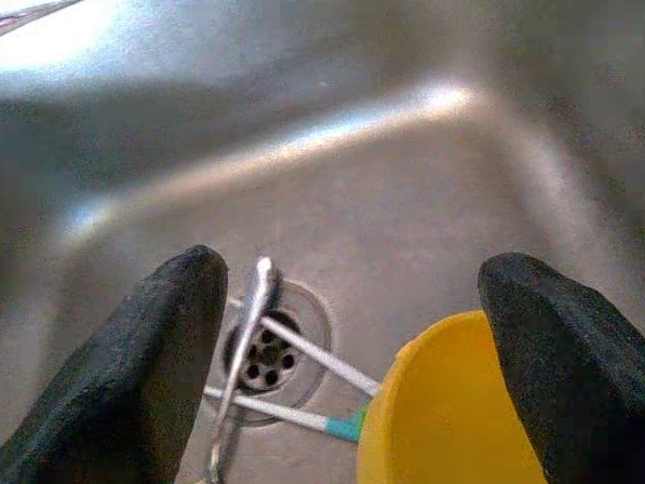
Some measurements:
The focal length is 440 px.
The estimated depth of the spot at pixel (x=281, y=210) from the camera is 29 centimeters.
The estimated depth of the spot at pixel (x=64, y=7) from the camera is 22 centimeters.
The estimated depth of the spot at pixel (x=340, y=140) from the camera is 29 centimeters.
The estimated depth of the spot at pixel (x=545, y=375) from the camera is 8 centimeters.
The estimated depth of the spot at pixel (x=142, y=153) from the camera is 29 centimeters.
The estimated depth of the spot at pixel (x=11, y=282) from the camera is 30 centimeters.
